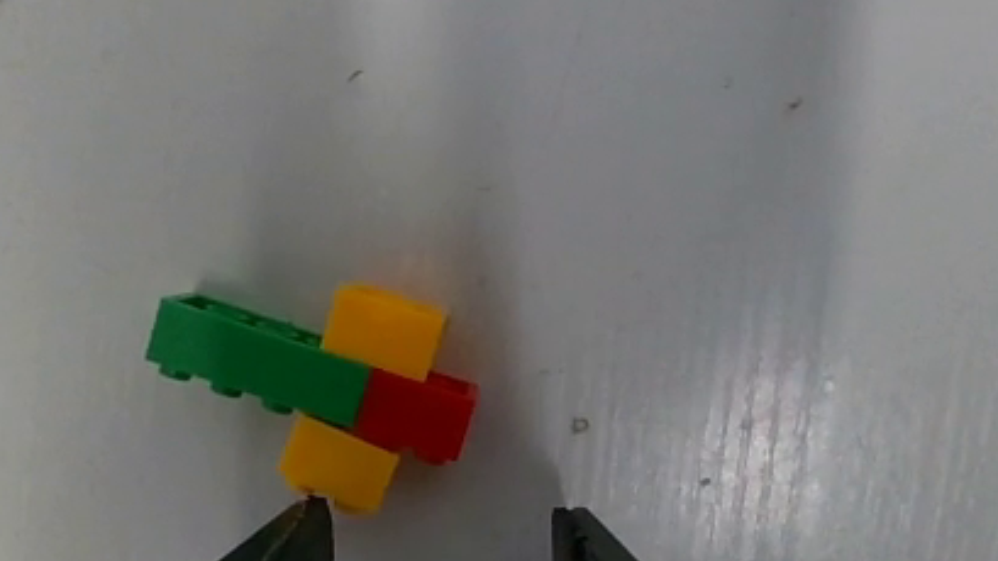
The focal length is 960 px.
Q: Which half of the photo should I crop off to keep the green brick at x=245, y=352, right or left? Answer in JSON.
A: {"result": "right"}
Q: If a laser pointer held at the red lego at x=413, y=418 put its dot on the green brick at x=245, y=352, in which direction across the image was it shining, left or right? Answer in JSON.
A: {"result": "left"}
